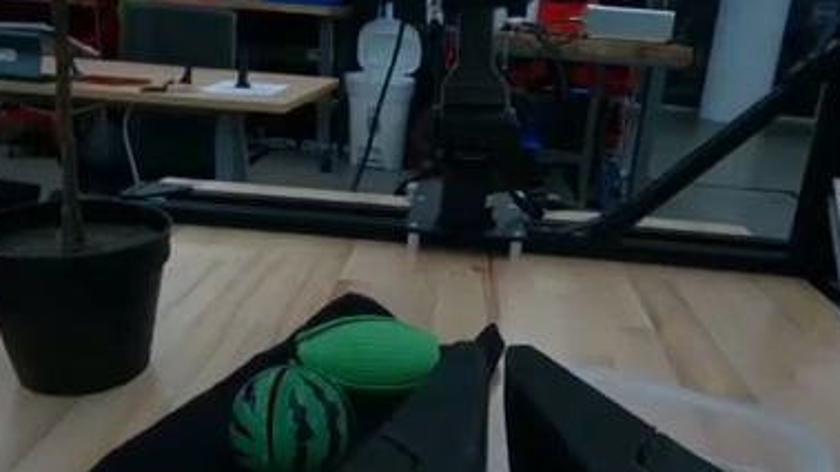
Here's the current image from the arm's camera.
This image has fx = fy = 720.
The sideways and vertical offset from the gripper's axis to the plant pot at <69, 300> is 0.23 metres left and 0.11 metres down.
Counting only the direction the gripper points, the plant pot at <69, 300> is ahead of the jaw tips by 0.30 metres.
